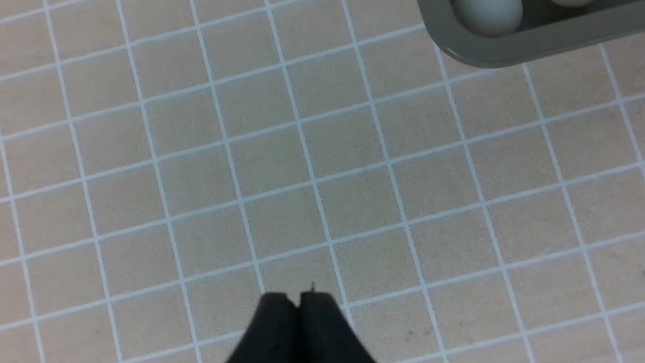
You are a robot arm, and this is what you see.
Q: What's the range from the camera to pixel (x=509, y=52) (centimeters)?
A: 31.4 centimeters
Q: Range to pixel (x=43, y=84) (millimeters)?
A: 413 millimeters
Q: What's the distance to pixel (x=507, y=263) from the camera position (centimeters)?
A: 39.0 centimeters
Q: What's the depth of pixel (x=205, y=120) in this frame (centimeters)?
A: 40.7 centimeters
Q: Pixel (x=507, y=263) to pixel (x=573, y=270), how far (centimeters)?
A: 3.8 centimeters
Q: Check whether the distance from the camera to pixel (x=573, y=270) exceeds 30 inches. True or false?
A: false
